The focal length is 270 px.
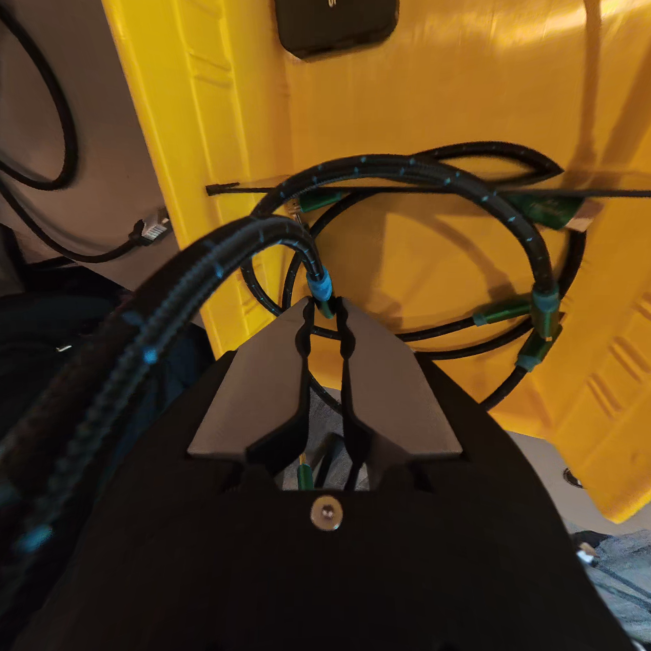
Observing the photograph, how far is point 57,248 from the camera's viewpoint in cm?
30.0

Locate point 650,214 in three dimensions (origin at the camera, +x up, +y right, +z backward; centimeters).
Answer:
(4.9, 14.3, -12.0)

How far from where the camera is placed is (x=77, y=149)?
9.59 inches

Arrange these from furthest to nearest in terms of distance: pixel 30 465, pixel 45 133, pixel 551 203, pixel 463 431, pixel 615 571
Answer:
1. pixel 615 571
2. pixel 45 133
3. pixel 551 203
4. pixel 463 431
5. pixel 30 465

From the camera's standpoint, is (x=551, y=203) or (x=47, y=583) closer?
(x=47, y=583)

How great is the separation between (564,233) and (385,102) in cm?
12.7

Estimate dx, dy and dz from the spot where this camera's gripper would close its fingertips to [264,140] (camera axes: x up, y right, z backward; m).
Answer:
(0.093, -0.035, -0.005)

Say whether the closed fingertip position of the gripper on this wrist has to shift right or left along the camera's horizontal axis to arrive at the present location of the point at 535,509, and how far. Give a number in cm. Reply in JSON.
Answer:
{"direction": "right", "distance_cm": 4.2}

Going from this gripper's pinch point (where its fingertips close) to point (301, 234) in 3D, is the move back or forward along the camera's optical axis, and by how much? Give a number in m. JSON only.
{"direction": "back", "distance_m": 0.075}

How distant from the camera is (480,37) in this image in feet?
0.427

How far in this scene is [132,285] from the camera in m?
0.319

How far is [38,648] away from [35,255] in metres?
0.695

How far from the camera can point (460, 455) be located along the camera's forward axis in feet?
0.210

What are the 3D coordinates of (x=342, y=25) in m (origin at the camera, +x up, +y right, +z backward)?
(0.148, 0.008, -0.134)

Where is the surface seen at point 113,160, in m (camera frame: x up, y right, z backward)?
(0.144, -0.185, -0.238)

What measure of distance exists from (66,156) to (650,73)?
0.393 m

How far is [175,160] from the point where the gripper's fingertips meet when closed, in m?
0.092

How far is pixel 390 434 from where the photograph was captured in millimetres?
68

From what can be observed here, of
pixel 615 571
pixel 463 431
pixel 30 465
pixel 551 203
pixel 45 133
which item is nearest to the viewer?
pixel 30 465

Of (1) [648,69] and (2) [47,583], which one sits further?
(1) [648,69]

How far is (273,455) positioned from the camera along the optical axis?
0.223 feet

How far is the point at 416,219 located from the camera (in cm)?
17.9

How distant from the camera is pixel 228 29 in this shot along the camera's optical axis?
12.2 cm

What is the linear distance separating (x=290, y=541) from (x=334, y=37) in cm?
20.4

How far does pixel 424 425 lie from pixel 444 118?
16.5 cm

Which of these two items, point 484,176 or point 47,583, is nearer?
point 47,583

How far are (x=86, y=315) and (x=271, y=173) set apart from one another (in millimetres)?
462
